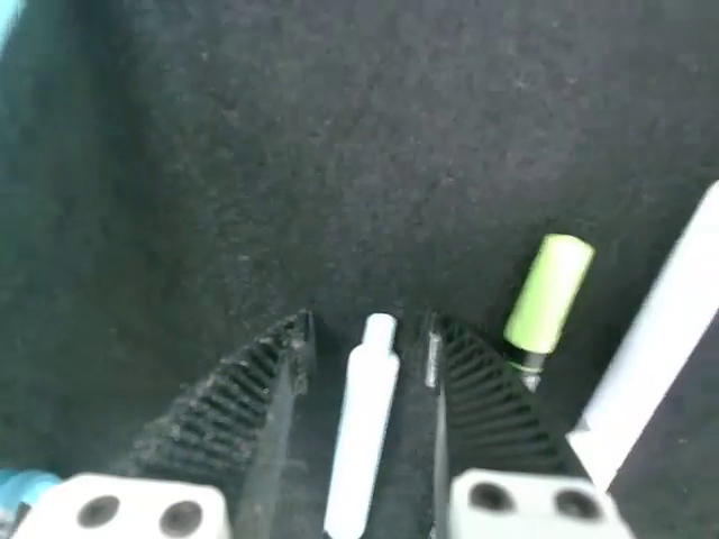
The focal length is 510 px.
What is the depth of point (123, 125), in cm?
11.1
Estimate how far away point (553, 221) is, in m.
0.12
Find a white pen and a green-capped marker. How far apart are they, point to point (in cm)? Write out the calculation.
White pen: at (365, 427), depth ≈ 13.1 cm
Green-capped marker: at (545, 297), depth ≈ 11.5 cm
Offset in the image plane ≈ 5.3 cm
Depth offset = 13.1 - 11.5 = 1.6 cm
Straight-line distance = sqrt(offset in the image plane^2 + depth offset^2) = sqrt(5.3^2 + 1.6^2) = 5.5 cm
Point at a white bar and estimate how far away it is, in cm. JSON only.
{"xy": [652, 348], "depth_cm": 11.8}
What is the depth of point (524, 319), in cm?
11.9
